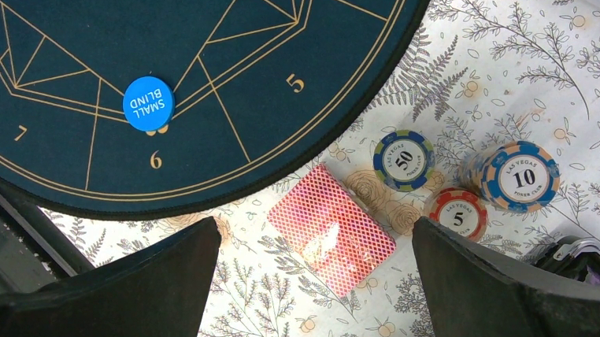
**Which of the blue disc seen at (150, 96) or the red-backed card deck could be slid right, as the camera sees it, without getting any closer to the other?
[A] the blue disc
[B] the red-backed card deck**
[B] the red-backed card deck

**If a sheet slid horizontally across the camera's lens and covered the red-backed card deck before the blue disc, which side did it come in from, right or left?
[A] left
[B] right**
[B] right

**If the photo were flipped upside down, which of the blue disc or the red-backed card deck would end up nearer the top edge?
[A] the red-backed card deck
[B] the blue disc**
[A] the red-backed card deck

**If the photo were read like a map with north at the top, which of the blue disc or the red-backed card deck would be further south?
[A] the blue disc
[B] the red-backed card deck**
[B] the red-backed card deck

